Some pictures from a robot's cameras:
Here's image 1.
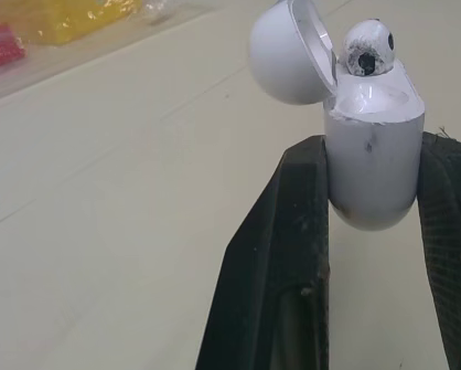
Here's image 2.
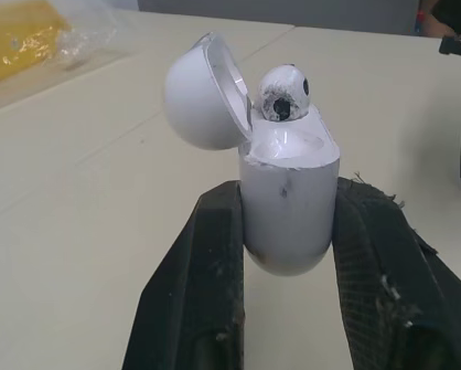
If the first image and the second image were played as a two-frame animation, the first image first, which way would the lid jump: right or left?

Left.

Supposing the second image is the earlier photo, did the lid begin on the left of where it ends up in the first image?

Yes.

